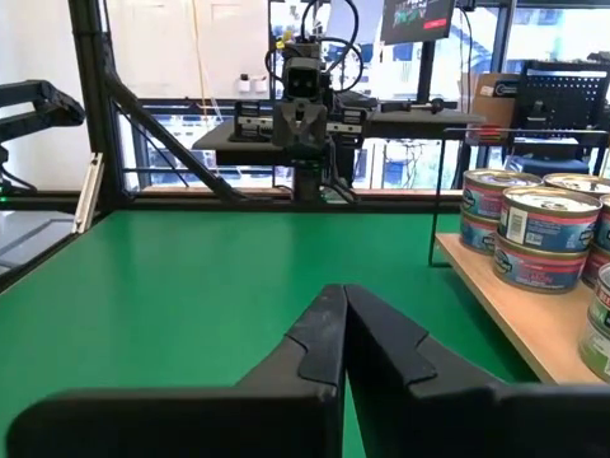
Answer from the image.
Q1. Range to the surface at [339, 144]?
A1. 0.601 meters

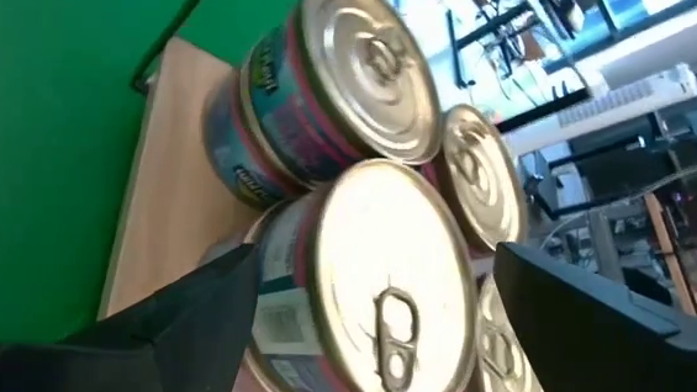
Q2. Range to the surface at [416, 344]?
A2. 0.137 meters

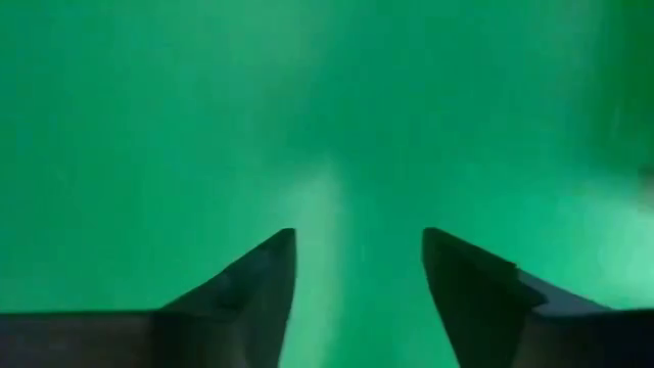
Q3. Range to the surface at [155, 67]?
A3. 0.188 meters

